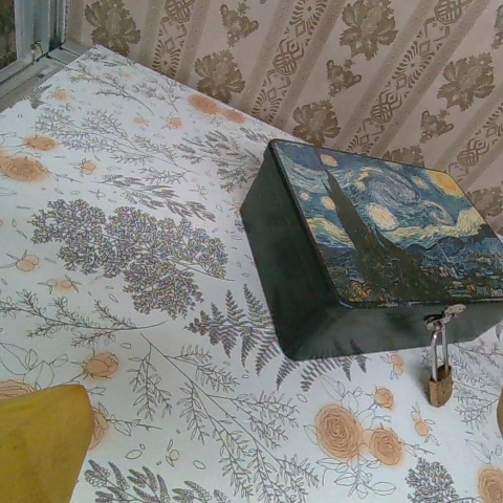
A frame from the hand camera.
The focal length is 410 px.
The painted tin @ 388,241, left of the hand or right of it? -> Right for the painted tin @ 388,241.
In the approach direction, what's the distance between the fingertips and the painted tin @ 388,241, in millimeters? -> Close to 238 mm.
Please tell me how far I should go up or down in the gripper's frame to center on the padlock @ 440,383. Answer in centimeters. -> For the arm to point straight at the padlock @ 440,383, its up/down shift in the tool frame is 18.0 cm down.
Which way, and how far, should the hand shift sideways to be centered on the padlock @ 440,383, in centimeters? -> About 12.9 cm to the right, I think.
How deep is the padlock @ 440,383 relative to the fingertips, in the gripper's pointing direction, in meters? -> The padlock @ 440,383 is 0.195 m ahead.
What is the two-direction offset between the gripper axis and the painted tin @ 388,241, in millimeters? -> Move 81 mm to the right and 68 mm down.
